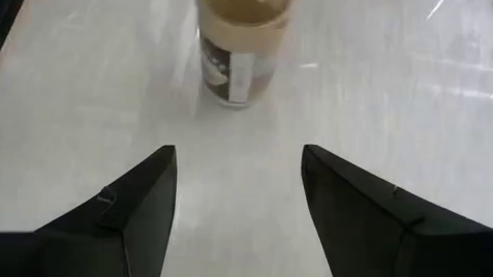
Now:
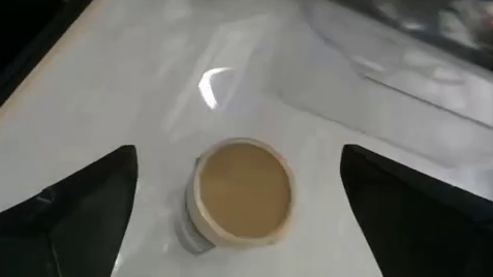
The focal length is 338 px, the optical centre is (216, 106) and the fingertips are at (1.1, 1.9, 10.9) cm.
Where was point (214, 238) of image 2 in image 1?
[230, 43]
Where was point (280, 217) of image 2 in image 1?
[284, 1]
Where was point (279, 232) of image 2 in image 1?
[285, 13]
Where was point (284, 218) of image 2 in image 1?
[287, 3]
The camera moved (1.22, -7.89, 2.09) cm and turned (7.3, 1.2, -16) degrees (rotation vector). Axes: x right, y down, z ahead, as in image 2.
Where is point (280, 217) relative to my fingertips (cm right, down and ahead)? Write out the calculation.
In image 1: (284, 1)
Lens distortion: small
Corrected for the turn = (284, 1) rotated by (-7.3, -1.2, 16) degrees = (295, 67)
Shift in y = 67 - 217 = -150 px
Pixels from centre = 67 - 106 = -39 px
Depth = (focal length * move down - pixels from centre * move ahead) / shift = (338 * (-7.89) - (-39) * 2.09) / (-150) = (-2666.82 - (-81.51)) / (-150) = -2585.31 / (-150) = 17.2 cm
Right of the camera = (x - centre x) * depth / focal length = (280 - 216) * 17.2 / 338 = 3.3 cm
Down from the camera = (y - centre y) * depth / focal length = (217 - 106) * 17.2 / 338 = 5.6 cm
Offset = (right, down, depth) - fingertips = (3.3, 5.6, 17.2) - (1.1, 1.9, 10.9) = (2.2, 3.7, 6.3) cm
If I closed now, would that point be between the fingertips? no
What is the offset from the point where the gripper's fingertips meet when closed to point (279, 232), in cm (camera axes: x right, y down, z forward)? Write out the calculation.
In image 1: (285, 13)
Lens distortion: small
Corrected for the turn = (285, 13) rotated by (-7.3, -1.2, 16) degrees = (293, 79)
Shift in y = 79 - 232 = -153 px
Pixels from centre = 79 - 106 = -27 px
Depth = (focal length * move down - pixels from centre * move ahead) / shift = (338 * (-7.89) - (-27) * 2.09) / (-153) = (-2666.82 - (-56.43)) / (-153) = -2610.39 / (-153) = 17.1 cm
Right of the camera = (x - centre x) * depth / focal length = (279 - 216) * 17.1 / 338 = 3.2 cm
Down from the camera = (y - centre y) * depth / focal length = (232 - 106) * 17.1 / 338 = 6.4 cm
Offset = (right, down, depth) - fingertips = (3.2, 6.4, 17.1) - (1.1, 1.9, 10.9) = (2.1, 4.5, 6.2) cm
If I closed now, would that point be between the fingertips? no
